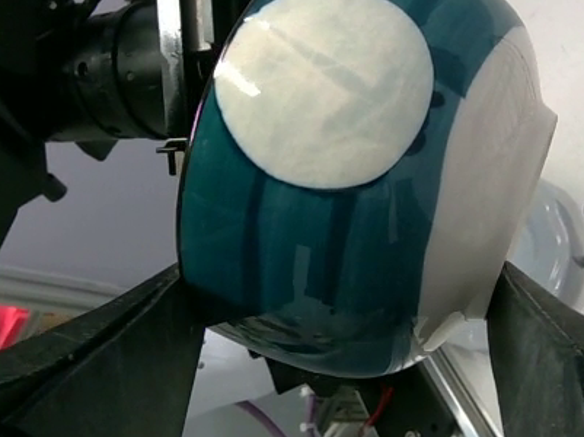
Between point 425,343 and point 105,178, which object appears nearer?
point 425,343

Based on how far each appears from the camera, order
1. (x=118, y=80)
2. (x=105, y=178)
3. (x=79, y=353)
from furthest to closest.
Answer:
(x=105, y=178), (x=118, y=80), (x=79, y=353)

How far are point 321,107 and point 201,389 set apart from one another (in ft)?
1.177

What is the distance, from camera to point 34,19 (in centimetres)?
23.2

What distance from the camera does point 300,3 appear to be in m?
0.112

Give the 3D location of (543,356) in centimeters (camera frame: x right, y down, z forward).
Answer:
(4.3, 2.4, 9.4)

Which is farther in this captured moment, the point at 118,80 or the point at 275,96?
the point at 118,80

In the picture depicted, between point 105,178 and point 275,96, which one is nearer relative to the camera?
point 275,96

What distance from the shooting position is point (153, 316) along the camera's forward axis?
0.115 metres

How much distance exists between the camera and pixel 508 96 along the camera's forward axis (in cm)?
11.6

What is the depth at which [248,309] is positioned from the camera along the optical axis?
12.2 cm

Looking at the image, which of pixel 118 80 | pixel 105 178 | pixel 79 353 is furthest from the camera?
pixel 105 178

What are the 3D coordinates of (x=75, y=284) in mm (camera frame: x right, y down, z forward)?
(-260, 80, 733)

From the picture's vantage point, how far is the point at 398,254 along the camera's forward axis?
0.357 feet

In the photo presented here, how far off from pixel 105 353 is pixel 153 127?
0.160 meters

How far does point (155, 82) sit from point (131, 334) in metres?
0.143

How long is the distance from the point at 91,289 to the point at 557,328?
2.353 ft

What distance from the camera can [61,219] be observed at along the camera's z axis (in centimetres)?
68.5

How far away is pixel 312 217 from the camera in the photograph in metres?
0.108

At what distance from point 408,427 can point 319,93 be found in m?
0.430

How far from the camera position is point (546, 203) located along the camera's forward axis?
419 mm

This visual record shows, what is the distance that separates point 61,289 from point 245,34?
671 millimetres

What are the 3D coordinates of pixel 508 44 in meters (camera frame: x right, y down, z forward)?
(0.047, -0.037, 0.117)
